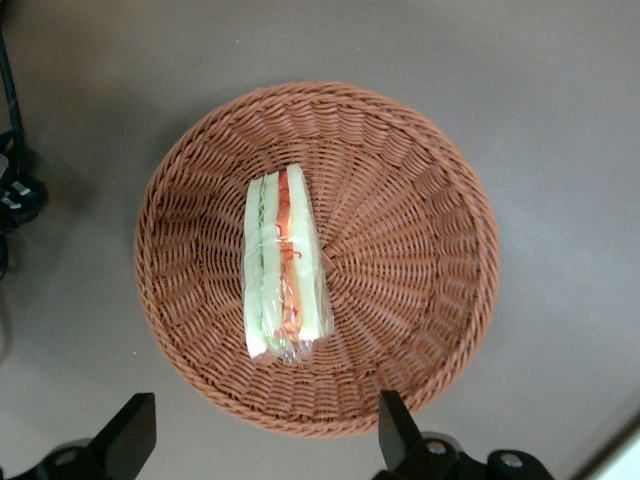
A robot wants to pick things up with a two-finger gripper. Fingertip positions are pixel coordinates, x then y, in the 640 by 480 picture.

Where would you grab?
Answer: [[238, 313], [329, 280]]

